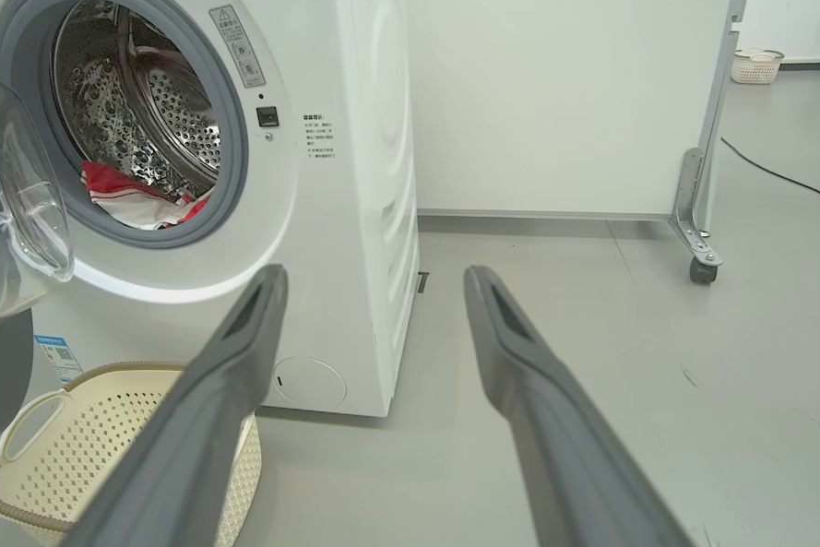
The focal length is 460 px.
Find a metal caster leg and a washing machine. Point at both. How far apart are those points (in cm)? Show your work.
Metal caster leg: pixel (704, 267), depth ≈ 79.9 cm
Washing machine: pixel (187, 31), depth ≈ 42.3 cm
Gap across the image ≈ 81.7 cm
Depth gap = 79.9 - 42.3 = 37.6 cm
Distance = √(gap across the image² + depth gap²) = √(81.7² + 37.6²) = 89.9 cm
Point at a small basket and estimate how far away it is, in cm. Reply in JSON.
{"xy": [40, 483], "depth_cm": 51.0}
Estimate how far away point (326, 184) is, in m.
0.452
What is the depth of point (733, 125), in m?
1.533
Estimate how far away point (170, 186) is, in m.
0.619
